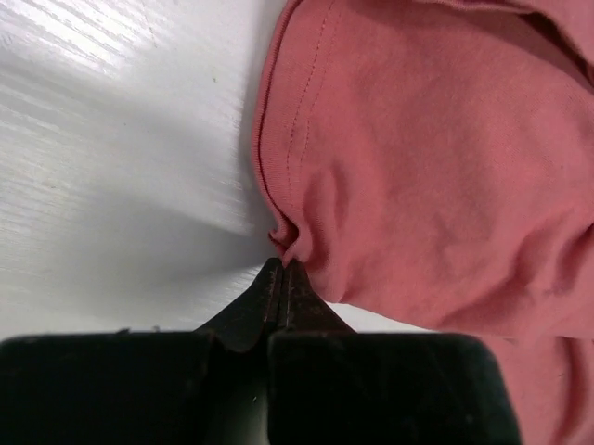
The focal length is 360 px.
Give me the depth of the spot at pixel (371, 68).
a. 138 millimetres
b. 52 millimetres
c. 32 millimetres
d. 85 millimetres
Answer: a. 138 millimetres
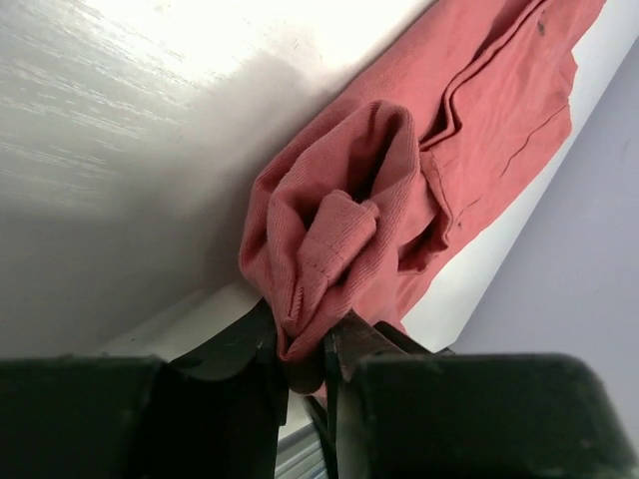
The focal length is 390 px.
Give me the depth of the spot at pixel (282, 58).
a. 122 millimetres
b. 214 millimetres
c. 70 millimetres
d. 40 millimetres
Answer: a. 122 millimetres
